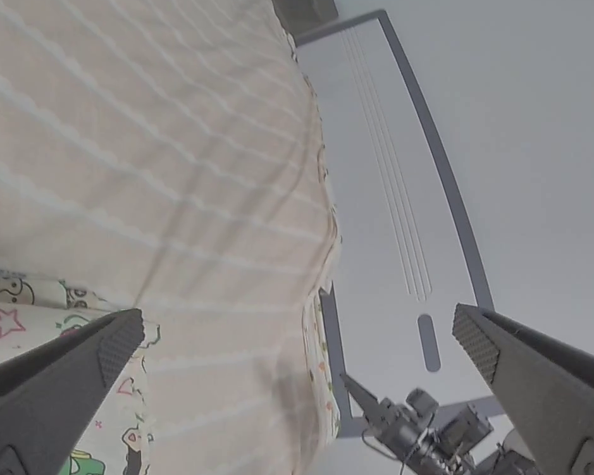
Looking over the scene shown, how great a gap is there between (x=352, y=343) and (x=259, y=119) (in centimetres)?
65.2

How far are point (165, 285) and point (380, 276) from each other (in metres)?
0.675

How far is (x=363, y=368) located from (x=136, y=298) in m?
0.713

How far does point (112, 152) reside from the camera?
350 millimetres

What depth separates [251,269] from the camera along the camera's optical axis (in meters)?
0.571

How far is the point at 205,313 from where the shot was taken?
1.516 feet

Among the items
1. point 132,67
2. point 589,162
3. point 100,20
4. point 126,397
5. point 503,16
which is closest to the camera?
point 126,397

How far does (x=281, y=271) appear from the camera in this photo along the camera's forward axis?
0.643 meters

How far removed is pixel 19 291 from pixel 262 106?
605 mm

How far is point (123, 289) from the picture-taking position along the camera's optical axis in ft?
1.115

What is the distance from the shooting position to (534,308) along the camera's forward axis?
78.1cm

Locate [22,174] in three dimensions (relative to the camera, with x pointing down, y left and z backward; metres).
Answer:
(-0.043, 0.249, -0.241)

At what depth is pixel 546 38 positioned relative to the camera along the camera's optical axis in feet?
2.911

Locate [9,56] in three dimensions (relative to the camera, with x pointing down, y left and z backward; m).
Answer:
(-0.156, 0.283, -0.220)

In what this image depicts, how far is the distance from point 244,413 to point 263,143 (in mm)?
499

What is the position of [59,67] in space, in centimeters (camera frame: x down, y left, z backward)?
(-17.2, 26.5, -27.8)

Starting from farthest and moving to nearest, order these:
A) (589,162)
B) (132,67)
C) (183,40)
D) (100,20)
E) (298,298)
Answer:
(589,162), (298,298), (183,40), (132,67), (100,20)

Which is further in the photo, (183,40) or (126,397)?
(183,40)

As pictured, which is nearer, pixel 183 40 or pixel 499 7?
pixel 183 40

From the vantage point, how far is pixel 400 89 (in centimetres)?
105.6

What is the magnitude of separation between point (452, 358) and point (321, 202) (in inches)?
21.35

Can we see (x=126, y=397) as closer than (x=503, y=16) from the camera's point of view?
Yes

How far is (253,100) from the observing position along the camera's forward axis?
682 mm
